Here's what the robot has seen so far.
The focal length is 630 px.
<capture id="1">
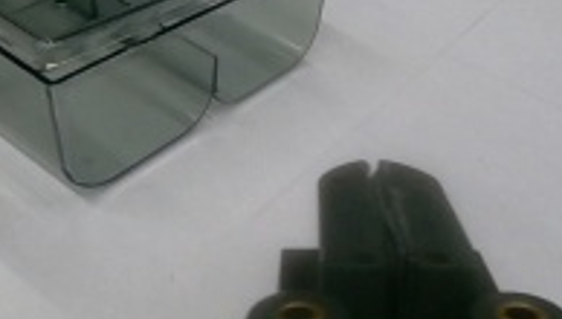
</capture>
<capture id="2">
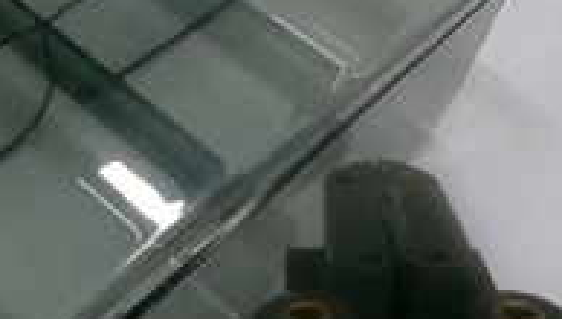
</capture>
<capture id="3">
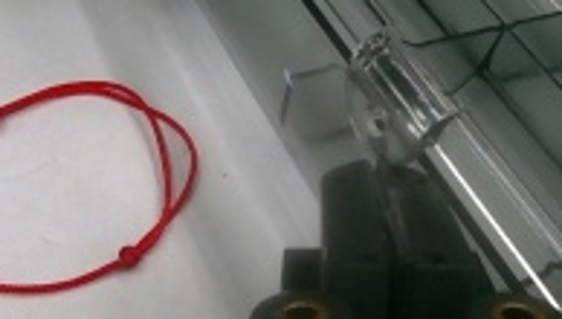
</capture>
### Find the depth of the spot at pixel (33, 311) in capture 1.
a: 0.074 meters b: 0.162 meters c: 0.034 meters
b

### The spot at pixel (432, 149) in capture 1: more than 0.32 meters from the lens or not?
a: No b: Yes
a

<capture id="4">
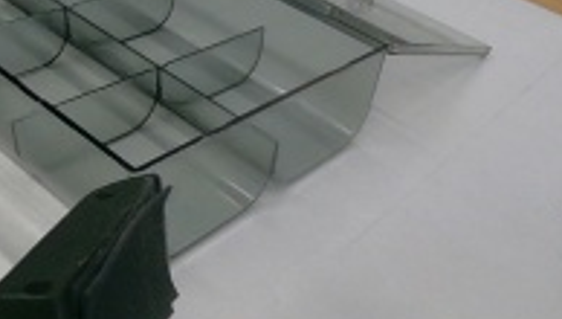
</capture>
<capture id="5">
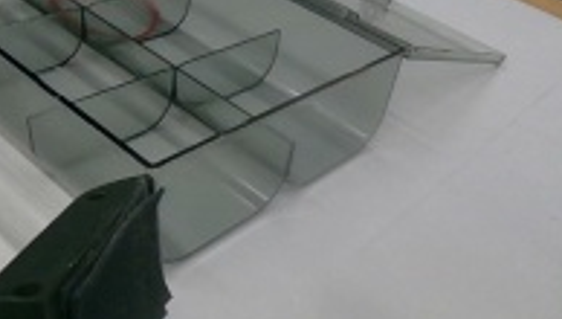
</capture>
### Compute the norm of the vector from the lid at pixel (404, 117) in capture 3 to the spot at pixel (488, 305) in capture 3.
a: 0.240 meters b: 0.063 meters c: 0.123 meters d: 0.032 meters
d

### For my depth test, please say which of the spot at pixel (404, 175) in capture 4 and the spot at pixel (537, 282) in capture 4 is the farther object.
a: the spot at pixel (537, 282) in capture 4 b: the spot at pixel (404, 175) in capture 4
b

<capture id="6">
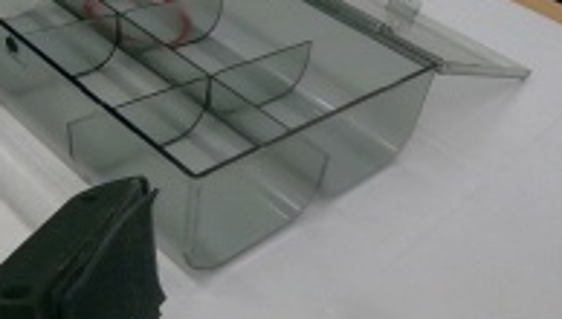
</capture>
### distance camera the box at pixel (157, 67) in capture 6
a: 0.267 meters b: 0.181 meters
a

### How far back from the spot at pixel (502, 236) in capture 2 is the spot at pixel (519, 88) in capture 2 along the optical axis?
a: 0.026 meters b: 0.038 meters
a

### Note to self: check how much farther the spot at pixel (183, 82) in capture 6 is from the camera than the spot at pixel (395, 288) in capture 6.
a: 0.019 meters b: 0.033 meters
b

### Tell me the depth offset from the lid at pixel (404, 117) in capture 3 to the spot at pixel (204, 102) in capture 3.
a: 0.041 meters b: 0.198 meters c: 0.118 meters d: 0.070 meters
d

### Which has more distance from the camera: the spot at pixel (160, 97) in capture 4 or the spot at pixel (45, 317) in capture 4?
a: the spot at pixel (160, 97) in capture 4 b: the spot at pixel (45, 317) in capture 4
a

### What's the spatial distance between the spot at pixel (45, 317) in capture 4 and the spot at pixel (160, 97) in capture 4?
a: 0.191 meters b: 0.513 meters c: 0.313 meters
a

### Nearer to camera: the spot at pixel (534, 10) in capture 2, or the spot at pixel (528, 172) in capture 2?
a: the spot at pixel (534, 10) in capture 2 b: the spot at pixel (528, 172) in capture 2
b

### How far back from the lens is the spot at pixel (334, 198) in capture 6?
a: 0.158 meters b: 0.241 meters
b

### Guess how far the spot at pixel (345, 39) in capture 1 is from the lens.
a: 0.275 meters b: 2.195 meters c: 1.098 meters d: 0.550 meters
a

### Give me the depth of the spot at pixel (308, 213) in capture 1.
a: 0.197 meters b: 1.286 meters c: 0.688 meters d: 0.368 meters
a

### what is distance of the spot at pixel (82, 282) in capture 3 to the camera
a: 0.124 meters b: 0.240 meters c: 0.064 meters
a

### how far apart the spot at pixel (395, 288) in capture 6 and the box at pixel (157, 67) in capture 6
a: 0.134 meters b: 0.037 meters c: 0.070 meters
a

